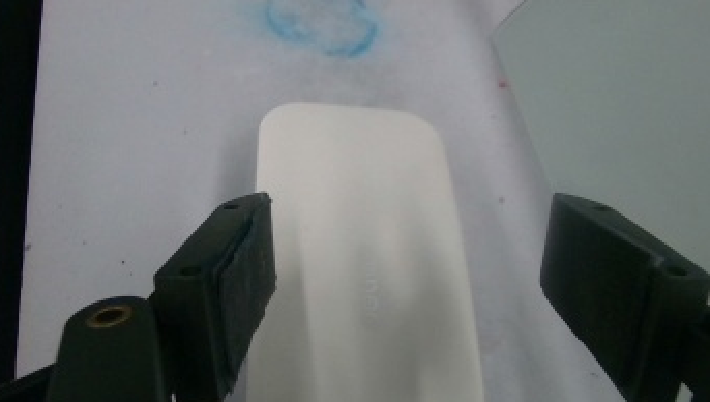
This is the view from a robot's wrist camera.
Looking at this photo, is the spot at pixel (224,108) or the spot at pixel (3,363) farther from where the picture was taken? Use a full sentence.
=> Comparing how far the spot at pixel (224,108) and the spot at pixel (3,363) are from the camera, the farther is the spot at pixel (224,108).
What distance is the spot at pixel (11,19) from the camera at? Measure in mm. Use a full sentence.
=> From the lens, the spot at pixel (11,19) is about 169 mm away.
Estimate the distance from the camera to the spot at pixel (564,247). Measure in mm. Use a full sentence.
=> From the lens, the spot at pixel (564,247) is about 90 mm away.
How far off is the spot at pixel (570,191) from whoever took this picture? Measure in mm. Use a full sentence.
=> The camera is separated from the spot at pixel (570,191) by 173 mm.
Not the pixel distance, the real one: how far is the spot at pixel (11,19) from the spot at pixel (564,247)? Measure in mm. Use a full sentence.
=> The actual distance between the spot at pixel (11,19) and the spot at pixel (564,247) is close to 200 mm.
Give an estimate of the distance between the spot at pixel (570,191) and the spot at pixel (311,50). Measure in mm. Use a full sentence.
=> The distance of the spot at pixel (570,191) from the spot at pixel (311,50) is about 119 mm.
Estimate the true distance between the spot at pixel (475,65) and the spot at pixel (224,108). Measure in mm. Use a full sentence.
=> The distance of the spot at pixel (475,65) from the spot at pixel (224,108) is about 113 mm.
